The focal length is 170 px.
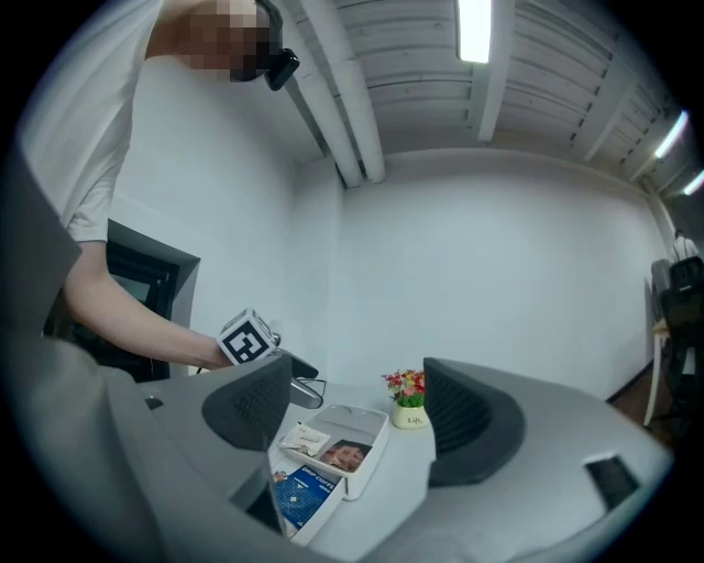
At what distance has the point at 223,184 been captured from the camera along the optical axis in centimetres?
69.9

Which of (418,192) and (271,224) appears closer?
(271,224)

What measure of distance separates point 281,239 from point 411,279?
0.998 metres

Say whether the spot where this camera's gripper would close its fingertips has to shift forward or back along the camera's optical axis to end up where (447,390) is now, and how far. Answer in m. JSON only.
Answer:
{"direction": "back", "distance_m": 0.046}

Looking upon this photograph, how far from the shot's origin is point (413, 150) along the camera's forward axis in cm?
125.9

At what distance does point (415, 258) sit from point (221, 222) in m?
1.219

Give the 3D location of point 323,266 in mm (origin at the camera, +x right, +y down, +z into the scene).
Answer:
(-191, -69, 1096)

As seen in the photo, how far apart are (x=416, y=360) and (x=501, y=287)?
2.521 feet

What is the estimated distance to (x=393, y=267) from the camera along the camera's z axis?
117.6cm

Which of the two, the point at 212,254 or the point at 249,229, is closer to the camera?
the point at 212,254

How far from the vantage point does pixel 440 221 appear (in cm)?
114.8

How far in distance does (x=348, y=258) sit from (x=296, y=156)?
1141 millimetres

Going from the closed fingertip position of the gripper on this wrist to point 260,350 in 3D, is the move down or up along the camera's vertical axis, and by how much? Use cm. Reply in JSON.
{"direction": "down", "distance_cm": 5.0}

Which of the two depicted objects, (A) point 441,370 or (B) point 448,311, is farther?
(B) point 448,311

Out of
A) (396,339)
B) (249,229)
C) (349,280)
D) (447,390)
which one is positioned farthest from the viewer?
(349,280)

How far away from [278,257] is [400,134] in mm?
1663

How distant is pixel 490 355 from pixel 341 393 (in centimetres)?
96.0

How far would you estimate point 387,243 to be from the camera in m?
1.231

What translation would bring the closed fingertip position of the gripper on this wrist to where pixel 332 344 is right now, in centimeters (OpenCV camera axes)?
(-11.8, 37.7, 89.4)

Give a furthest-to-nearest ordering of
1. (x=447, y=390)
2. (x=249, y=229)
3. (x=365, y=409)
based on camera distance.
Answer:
(x=249, y=229) > (x=365, y=409) > (x=447, y=390)

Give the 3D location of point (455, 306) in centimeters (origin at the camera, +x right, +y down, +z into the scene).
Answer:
(68.6, 19.5, 98.7)

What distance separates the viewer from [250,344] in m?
0.200

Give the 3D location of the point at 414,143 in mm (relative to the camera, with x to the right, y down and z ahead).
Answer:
(589, -1276, 1276)

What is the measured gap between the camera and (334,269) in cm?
114.6

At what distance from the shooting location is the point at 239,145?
2.495ft

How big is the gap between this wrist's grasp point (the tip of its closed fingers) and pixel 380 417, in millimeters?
452

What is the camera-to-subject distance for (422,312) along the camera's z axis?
1043 mm
